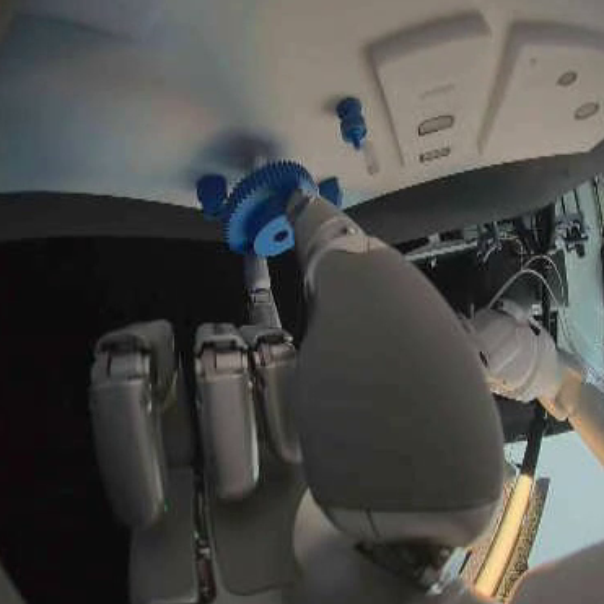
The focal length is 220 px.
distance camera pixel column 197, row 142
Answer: 10.3cm
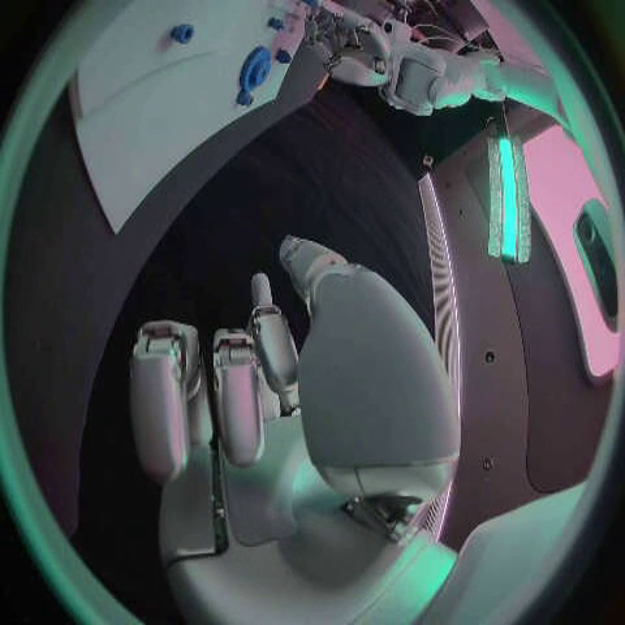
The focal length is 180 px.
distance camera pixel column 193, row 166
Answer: 19.6cm
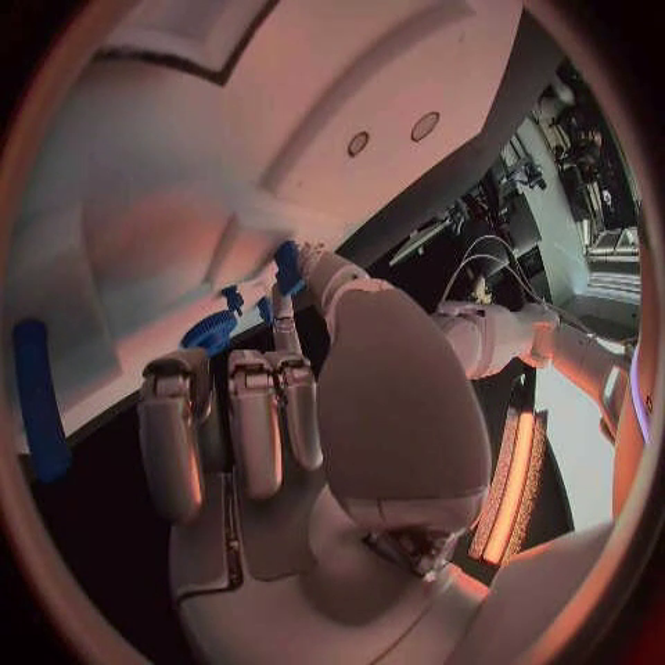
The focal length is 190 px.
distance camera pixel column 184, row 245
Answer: 6.8cm
